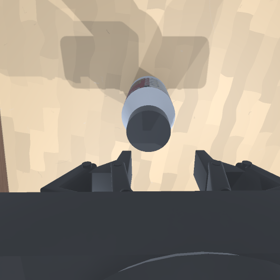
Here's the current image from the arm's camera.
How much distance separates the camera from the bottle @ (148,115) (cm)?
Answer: The bottle @ (148,115) sits about 13.8 centimetres away.
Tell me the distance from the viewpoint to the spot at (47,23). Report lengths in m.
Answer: It's about 0.218 metres away.
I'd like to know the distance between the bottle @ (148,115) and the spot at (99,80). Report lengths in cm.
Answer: Best guess: 12.3 centimetres.
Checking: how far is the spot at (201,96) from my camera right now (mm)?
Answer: 242 millimetres or so.
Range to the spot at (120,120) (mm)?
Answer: The spot at (120,120) sits about 257 millimetres away.
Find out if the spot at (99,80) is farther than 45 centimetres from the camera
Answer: nope
